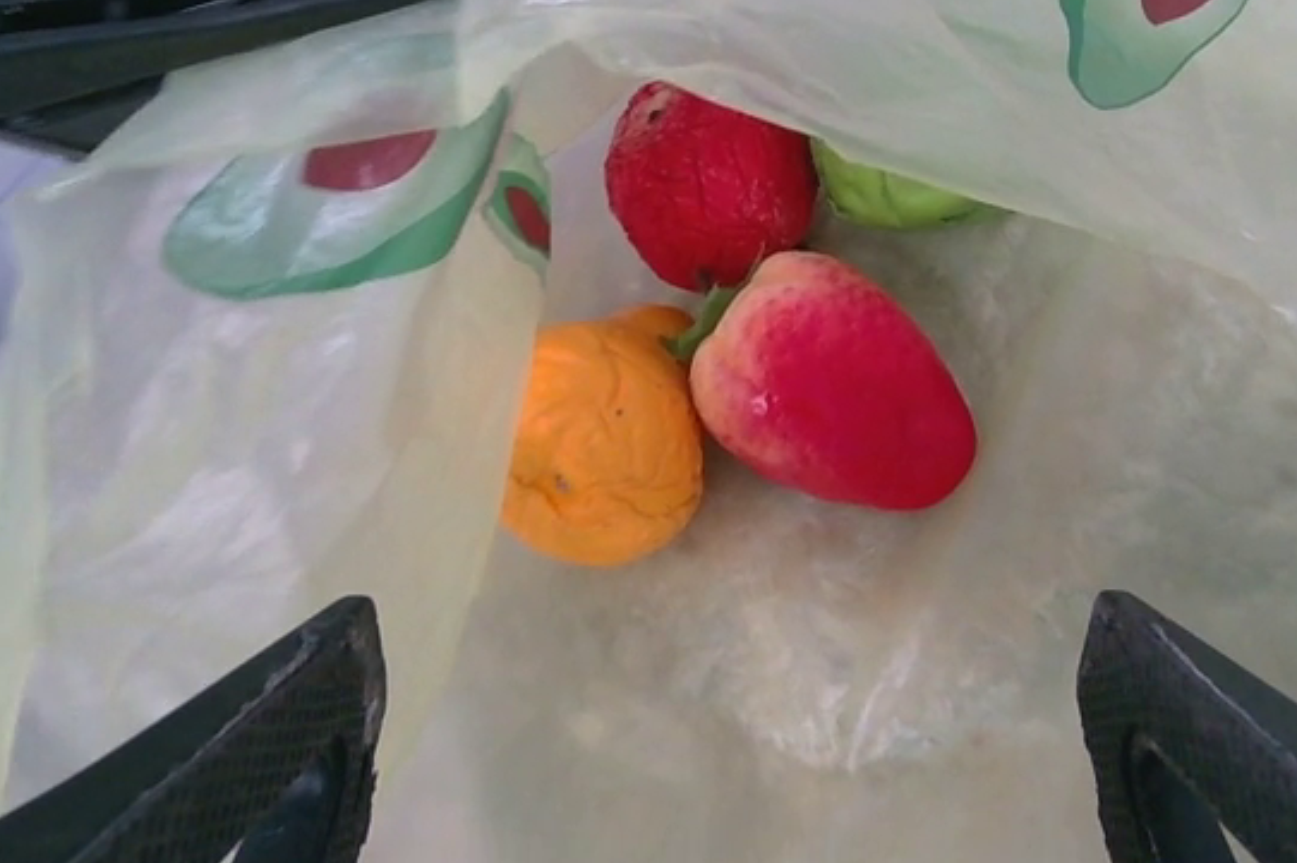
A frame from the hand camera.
I'm curious how wide the pink-red fruit is. (Unit: centimeters) Answer in a sentence.
Answer:
Measured across, the pink-red fruit comes to 7.3 centimeters.
Give the 3D distance separating the orange at x=598, y=442 and the pink-red fruit at x=830, y=377. (Unit: centimeters) Answer in a sentence.
Answer:
The straight-line distance between the orange and the pink-red fruit is 6.0 centimeters.
